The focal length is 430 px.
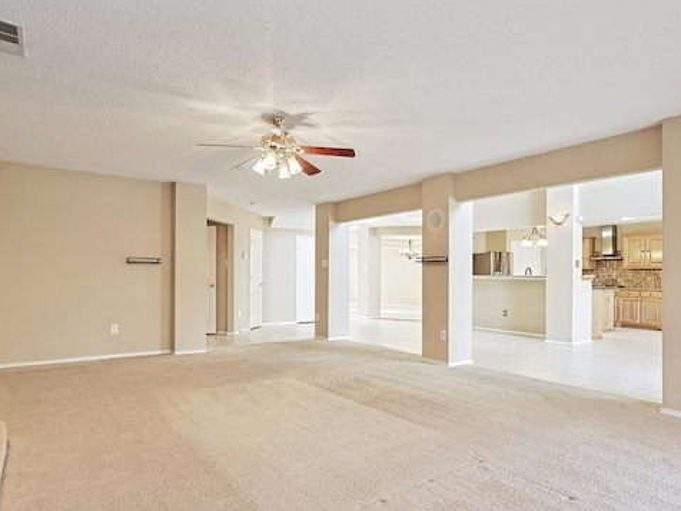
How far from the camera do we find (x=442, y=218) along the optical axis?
552 cm

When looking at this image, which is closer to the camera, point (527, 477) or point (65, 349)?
point (527, 477)

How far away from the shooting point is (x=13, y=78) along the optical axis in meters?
2.82

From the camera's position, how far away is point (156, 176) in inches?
226

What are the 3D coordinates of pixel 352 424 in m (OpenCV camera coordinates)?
(0.09, 1.24, 3.09)

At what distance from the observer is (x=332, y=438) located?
281cm

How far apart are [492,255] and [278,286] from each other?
4769 mm

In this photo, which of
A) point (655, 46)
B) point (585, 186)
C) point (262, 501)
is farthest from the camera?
point (585, 186)

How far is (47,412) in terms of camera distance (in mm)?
3275

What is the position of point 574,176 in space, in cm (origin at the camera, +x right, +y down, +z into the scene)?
(230, -77, 429)

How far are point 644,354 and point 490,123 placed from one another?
483 centimetres

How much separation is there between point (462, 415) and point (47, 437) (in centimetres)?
297

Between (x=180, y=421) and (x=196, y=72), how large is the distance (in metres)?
2.46

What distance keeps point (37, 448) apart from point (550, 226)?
24.4 feet

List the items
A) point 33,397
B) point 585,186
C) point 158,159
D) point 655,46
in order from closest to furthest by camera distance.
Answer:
point 655,46, point 33,397, point 158,159, point 585,186

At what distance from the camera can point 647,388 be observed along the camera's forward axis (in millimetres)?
4274

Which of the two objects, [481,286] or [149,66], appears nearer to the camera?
[149,66]

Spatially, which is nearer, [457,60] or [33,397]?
[457,60]

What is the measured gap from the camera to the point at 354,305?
47.2 feet

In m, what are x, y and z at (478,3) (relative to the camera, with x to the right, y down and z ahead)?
(0.65, -1.20, 2.09)

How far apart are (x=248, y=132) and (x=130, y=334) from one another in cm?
351

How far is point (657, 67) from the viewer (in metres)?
2.73

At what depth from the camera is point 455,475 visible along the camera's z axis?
7.55ft
